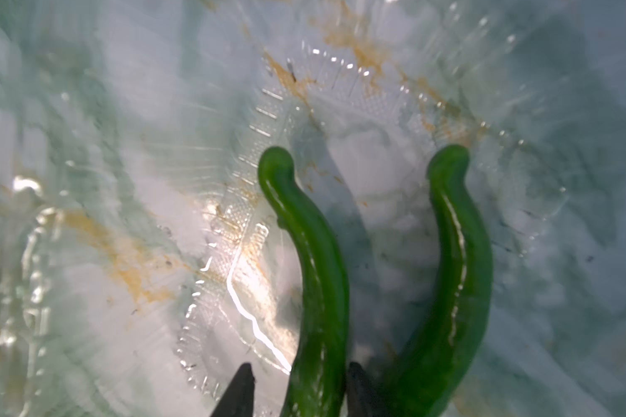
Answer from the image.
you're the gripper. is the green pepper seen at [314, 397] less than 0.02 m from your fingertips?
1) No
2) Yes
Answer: 2
